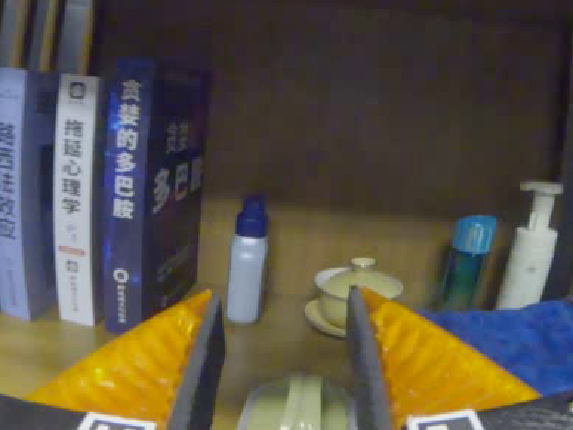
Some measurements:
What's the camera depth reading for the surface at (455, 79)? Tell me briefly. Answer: It's 47.1 cm away.
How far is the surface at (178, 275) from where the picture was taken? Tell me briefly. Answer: The depth is 48.1 cm.
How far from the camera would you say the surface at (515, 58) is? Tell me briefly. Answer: Around 45.5 cm.
